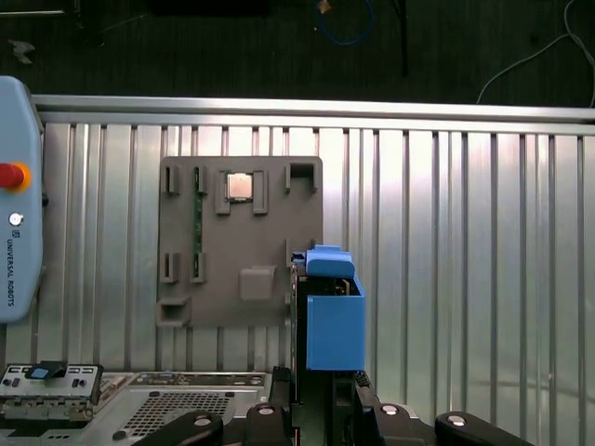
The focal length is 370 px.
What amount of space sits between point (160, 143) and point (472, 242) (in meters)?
0.43

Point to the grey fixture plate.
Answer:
(233, 278)

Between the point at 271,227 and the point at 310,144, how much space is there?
0.12m

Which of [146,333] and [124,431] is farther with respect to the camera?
[146,333]

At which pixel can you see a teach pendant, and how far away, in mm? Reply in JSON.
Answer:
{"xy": [14, 233], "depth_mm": 432}

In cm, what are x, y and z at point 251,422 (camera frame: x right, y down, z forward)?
(-1.3, 5.5, 10.4)

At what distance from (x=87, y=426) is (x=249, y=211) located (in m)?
0.28

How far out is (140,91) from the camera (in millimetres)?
1295

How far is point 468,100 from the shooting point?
4.369ft

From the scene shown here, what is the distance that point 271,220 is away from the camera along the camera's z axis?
469 mm

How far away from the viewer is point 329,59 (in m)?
1.32

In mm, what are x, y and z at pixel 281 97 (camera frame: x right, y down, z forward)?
(-58, -464, 1307)

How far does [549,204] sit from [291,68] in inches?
41.23

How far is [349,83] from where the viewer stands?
1.32 metres

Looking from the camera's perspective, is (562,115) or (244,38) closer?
(562,115)

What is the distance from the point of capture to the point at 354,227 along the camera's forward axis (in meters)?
0.48

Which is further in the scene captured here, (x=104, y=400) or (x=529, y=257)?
(x=529, y=257)

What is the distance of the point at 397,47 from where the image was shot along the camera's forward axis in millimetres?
1327

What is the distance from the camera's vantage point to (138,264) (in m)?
0.47
